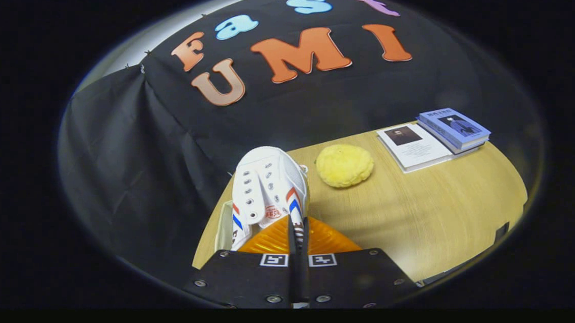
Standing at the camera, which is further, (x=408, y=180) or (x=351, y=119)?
(x=351, y=119)

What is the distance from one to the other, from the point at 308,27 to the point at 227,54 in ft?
1.033

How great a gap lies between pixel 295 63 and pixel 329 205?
468 mm

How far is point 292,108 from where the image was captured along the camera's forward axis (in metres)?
0.600

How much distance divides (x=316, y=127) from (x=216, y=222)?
522mm

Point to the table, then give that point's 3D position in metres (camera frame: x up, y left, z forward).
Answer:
[427, 214], at (-0.123, -0.292, 0.229)

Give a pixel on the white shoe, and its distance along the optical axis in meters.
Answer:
(267, 191), 0.154 meters

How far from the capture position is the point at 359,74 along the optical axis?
471mm

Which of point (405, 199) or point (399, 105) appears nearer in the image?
point (405, 199)

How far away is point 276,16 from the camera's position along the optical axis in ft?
1.234

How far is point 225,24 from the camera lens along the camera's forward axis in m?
0.396

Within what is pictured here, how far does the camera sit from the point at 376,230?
0.274 meters

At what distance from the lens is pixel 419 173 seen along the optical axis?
299 mm

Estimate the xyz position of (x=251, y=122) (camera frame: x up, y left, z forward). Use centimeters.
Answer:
(16.1, 15.3, 66.2)

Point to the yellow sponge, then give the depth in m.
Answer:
(344, 165), 0.357 m

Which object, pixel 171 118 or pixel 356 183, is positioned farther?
pixel 171 118

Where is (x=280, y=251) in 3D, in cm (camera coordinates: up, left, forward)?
(-5.6, 0.5, 8.9)

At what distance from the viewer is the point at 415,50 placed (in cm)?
34.5

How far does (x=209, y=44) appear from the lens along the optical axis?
1.467ft

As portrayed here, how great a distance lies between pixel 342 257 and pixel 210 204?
0.890 meters
